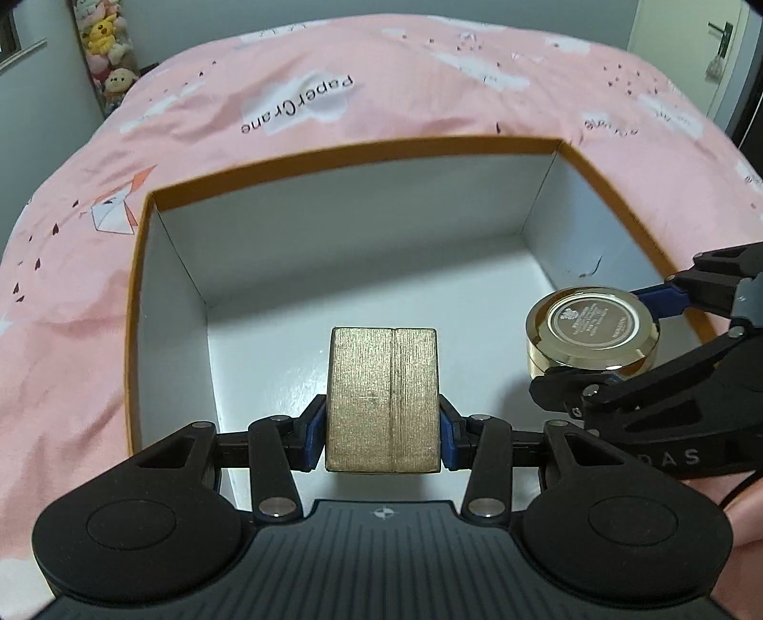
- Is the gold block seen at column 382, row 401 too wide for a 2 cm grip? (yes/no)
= yes
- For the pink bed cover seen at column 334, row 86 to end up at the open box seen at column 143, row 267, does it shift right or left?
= left
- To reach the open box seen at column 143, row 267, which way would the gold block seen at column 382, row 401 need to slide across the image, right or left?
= left
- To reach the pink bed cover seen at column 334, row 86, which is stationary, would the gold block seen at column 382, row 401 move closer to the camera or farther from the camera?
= farther
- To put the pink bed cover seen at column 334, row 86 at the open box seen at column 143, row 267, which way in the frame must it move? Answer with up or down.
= down
